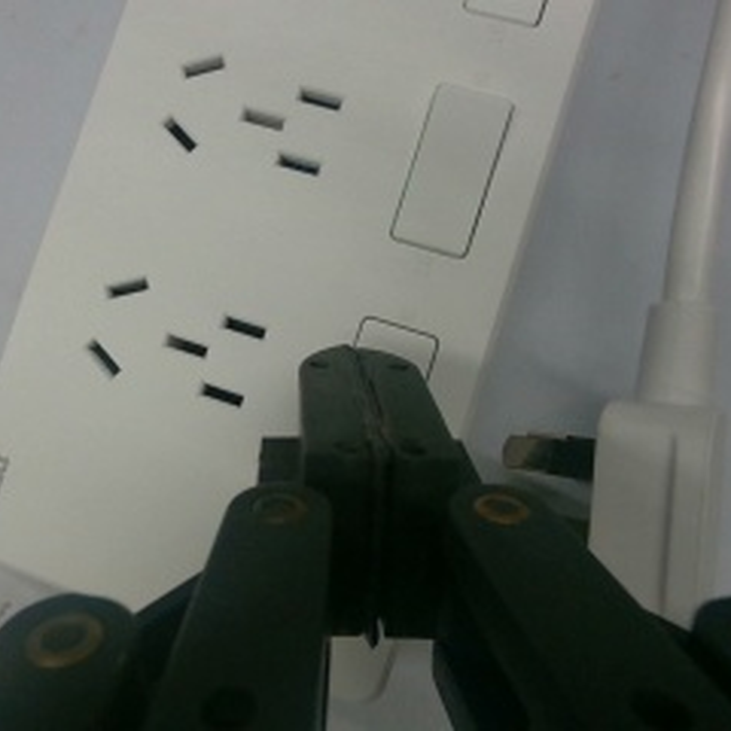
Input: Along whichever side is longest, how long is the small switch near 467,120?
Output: 2.9 cm
